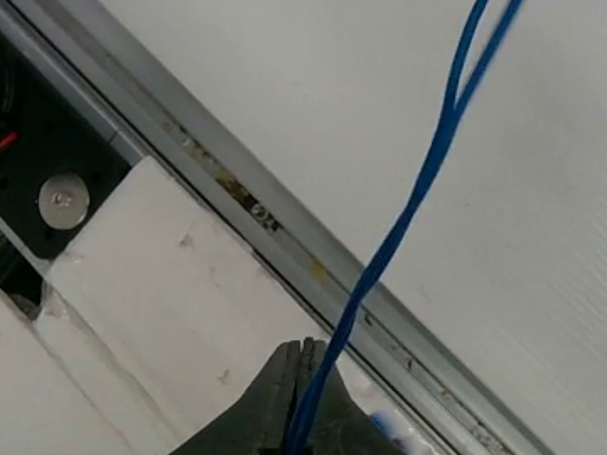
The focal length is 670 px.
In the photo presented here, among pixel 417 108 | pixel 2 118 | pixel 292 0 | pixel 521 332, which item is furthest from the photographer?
pixel 2 118

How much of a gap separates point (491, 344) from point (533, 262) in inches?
1.62

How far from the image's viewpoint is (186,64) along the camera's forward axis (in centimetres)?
34.7

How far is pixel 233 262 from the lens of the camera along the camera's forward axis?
32.9 cm

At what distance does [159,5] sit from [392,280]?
0.186 metres

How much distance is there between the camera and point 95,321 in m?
0.350

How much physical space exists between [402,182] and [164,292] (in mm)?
131

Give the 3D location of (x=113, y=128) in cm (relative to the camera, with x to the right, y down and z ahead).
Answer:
(-9.9, -5.1, 35.5)

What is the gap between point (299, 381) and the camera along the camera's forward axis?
0.114m

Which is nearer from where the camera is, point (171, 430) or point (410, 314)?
point (410, 314)

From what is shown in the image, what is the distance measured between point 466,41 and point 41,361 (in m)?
0.274

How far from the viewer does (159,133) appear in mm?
351

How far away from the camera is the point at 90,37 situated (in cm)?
36.5

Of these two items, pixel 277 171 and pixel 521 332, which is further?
pixel 277 171

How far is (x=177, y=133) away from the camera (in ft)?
1.140

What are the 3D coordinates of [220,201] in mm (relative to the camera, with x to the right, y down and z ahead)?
(-42, -13, 339)

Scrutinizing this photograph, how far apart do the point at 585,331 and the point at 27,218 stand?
11.24 inches

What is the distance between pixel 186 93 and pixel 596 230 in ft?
0.682

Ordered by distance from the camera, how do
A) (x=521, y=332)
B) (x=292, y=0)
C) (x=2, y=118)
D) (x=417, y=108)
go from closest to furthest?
(x=521, y=332) → (x=417, y=108) → (x=292, y=0) → (x=2, y=118)

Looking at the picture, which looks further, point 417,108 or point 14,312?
point 14,312

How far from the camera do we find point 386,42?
1.037 ft

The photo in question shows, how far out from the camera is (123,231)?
34.8 cm

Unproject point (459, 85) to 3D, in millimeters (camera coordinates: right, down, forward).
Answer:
(71, -64, 305)
